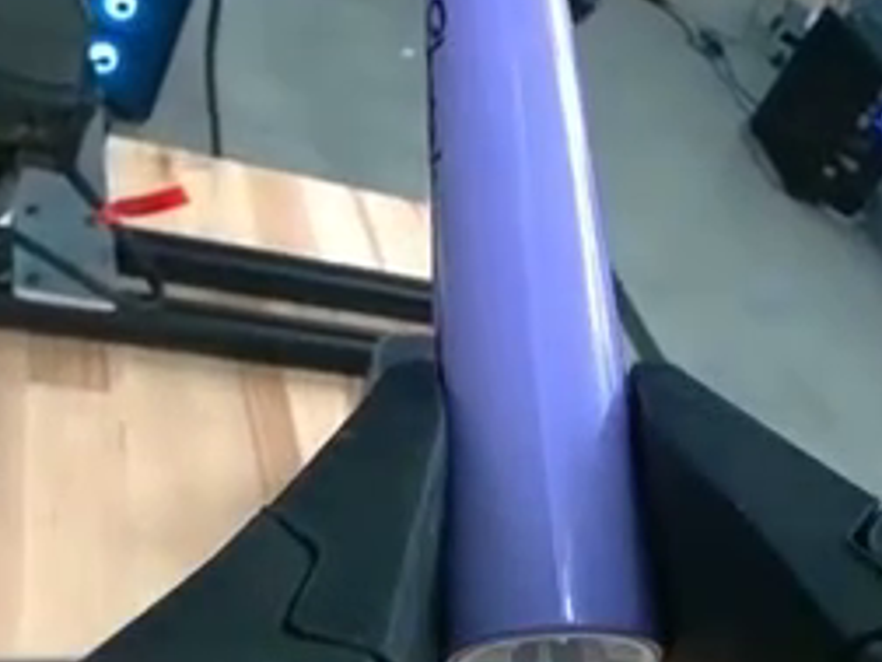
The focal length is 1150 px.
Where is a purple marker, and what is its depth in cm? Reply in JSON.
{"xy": [544, 541], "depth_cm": 8.9}
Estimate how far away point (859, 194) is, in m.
3.527
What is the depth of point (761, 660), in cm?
7.2
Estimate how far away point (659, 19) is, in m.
4.421
